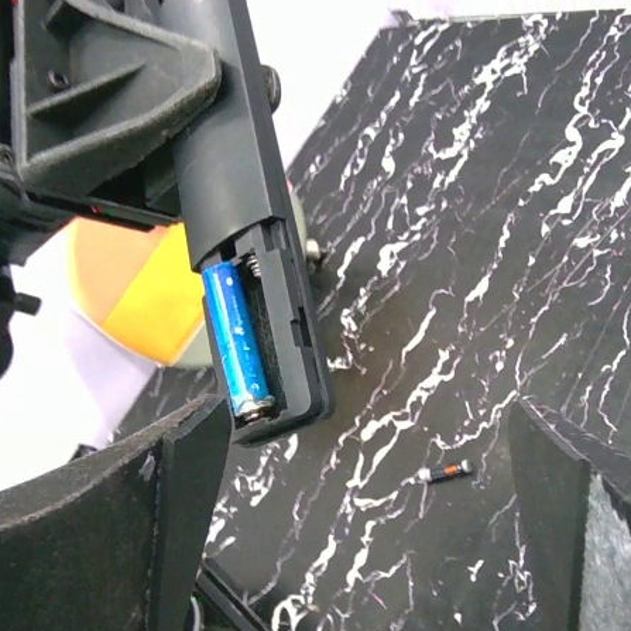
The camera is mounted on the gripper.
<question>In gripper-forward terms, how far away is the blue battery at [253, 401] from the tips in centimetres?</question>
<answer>0.8 cm</answer>
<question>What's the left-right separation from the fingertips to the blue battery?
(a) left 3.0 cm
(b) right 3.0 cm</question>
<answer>a</answer>
